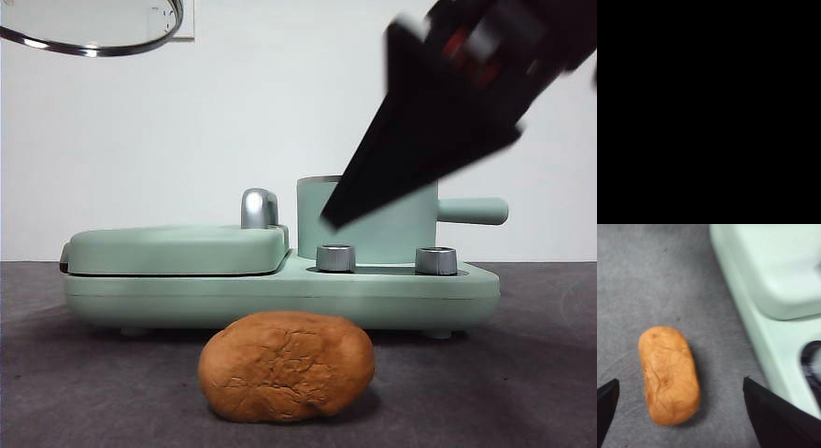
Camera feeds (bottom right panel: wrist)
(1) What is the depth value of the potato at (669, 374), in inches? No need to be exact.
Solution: 7 in.
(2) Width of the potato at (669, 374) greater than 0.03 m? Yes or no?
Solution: Yes.
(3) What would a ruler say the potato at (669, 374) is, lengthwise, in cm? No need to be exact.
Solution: 9 cm.
